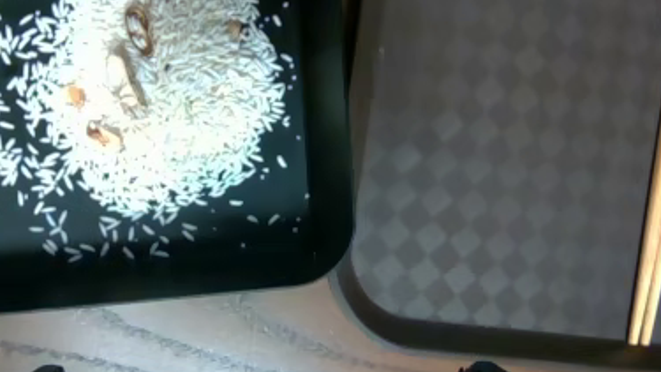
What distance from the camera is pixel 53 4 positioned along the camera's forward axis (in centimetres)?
23.3

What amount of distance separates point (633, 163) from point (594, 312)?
7.7 centimetres

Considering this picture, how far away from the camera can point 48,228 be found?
0.239 m

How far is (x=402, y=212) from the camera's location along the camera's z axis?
276 millimetres

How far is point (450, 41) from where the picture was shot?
0.276 meters

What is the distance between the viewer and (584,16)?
0.291 m

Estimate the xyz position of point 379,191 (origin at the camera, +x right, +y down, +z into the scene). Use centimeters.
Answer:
(2.2, 0.3, 27.3)

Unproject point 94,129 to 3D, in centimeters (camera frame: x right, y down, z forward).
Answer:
(-10.3, -2.5, 24.0)

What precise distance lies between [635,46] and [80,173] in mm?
271

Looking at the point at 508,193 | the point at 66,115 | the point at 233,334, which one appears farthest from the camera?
the point at 508,193

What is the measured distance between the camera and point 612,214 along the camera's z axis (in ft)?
0.988

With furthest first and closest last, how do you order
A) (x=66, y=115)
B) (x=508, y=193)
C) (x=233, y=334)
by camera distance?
(x=508, y=193) → (x=233, y=334) → (x=66, y=115)

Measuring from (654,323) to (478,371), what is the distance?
26.1cm

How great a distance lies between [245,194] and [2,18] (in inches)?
5.10

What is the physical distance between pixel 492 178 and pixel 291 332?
0.396 feet

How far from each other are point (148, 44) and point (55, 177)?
2.79 inches

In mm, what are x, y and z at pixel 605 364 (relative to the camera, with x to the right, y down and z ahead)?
(134, 88, 298)

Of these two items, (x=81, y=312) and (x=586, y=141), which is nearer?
(x=81, y=312)

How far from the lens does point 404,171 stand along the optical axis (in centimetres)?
27.5

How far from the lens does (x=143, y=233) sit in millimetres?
248

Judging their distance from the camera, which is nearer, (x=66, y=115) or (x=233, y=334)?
(x=66, y=115)

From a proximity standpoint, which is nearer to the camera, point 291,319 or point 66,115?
point 66,115

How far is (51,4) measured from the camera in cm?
23.3
